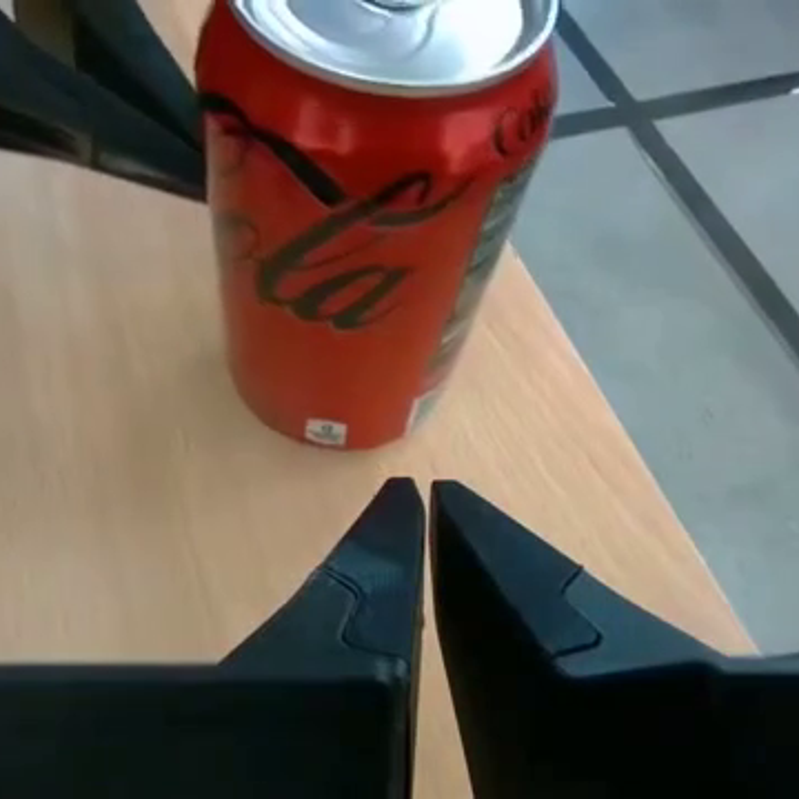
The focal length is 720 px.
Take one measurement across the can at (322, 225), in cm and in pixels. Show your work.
Physical span ≈ 6.2 cm
Endpoints: (214, 225), (511, 225)
Span in the image = 511 − 214 = 297 px
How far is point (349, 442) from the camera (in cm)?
20.3
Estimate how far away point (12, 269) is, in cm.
22.7
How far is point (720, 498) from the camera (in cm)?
130.5
